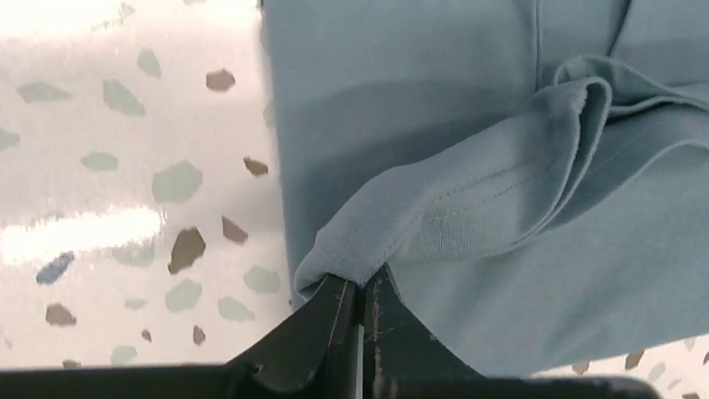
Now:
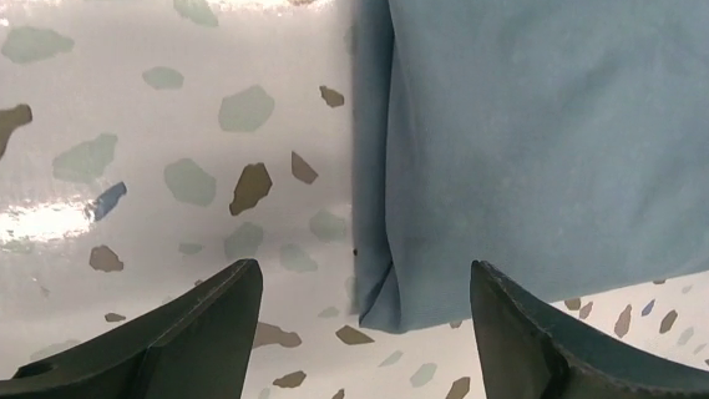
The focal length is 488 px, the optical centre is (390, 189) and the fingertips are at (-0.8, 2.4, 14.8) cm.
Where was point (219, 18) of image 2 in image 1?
[146, 106]
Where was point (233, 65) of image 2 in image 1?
[162, 145]
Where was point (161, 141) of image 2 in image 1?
[102, 214]
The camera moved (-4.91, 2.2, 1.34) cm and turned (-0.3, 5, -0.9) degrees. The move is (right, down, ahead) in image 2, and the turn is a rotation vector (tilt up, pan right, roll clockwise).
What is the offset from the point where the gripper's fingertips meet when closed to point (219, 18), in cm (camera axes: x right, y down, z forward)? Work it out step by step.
Match in image 1: (146, 106)
Lens distortion: small
Corrected for the turn = (146, 106) rotated by (0.3, -5, 0.9) degrees = (91, 95)
Parallax in x = 91 - 219 = -128 px
Pixels from centre = 91 - 390 = -299 px
Depth = (focal length × move right - pixels from centre × move ahead) / parallax = (488 × (-4.91) - (-299) × 1.34) / (-128) = (-2396.08 - (-400.66)) / (-128) = -1995.42 / (-128) = 15.6 cm
Right of the camera = (x - centre x) × depth / focal length = (219 - 390) × 15.6 / 488 = -5.5 cm
Down from the camera = (y - centre y) × depth / focal length = (18 - 189) × 15.6 / 488 = -5.5 cm
From the fingertips = (right, down, depth) - fingertips = (-5.5, -5.5, 15.6) - (-0.8, 2.4, 14.8) = (-4.7, -7.9, 0.8) cm
Would the fingertips close on that exact spot? no
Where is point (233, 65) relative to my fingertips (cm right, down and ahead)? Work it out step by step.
Match in image 1: (162, 145)
Lens distortion: small
Corrected for the turn = (162, 145) rotated by (0.3, -5, 0.9) degrees = (108, 136)
Parallax in x = 108 - 233 = -125 px
Pixels from centre = 108 - 390 = -282 px
Depth = (focal length × move right - pixels from centre × move ahead) / parallax = (488 × (-4.91) - (-282) × 1.34) / (-125) = (-2396.08 - (-377.88)) / (-125) = -2018.2 / (-125) = 16.1 cm
Right of the camera = (x - centre x) × depth / focal length = (233 - 390) × 16.1 / 488 = -5.2 cm
Down from the camera = (y - centre y) × depth / focal length = (65 - 189) × 16.1 / 488 = -4.1 cm
From the fingertips = (right, down, depth) - fingertips = (-5.2, -4.1, 16.1) - (-0.8, 2.4, 14.8) = (-4.4, -6.5, 1.3) cm
Would the fingertips close on that exact spot? no
